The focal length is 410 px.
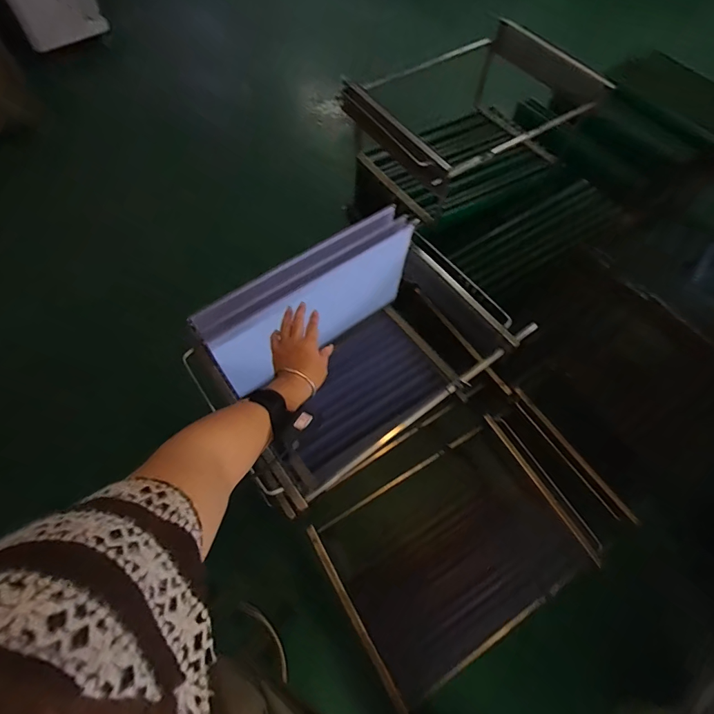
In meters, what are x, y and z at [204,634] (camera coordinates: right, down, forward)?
(-0.091, 0.166, 0.245)

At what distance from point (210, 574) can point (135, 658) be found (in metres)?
0.85

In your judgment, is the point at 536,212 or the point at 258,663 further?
the point at 536,212

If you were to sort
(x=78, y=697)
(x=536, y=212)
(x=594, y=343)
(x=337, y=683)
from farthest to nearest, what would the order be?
(x=536, y=212), (x=594, y=343), (x=337, y=683), (x=78, y=697)

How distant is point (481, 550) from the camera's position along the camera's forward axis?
0.89 meters

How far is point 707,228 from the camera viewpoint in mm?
1425

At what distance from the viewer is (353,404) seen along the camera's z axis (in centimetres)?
97.5

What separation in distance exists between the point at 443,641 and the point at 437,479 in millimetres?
334

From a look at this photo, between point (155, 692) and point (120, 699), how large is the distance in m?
0.03

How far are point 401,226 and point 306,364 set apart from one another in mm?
420

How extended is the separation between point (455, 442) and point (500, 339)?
0.34 metres

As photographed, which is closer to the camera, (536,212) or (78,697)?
(78,697)

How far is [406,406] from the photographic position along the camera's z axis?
999mm

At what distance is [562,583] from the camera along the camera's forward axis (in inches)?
36.08

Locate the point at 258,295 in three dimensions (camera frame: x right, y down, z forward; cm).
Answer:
(-18.3, -11.5, 76.2)

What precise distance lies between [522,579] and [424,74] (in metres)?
1.36

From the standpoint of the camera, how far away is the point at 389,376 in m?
1.02

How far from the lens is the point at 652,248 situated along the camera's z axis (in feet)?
4.94

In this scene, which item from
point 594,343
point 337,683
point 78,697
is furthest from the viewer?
point 594,343

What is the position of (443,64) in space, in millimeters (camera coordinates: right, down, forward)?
(258, -871, 1219)

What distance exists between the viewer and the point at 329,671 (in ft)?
3.01

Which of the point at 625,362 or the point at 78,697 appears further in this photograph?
the point at 625,362

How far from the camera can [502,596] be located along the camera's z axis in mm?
835
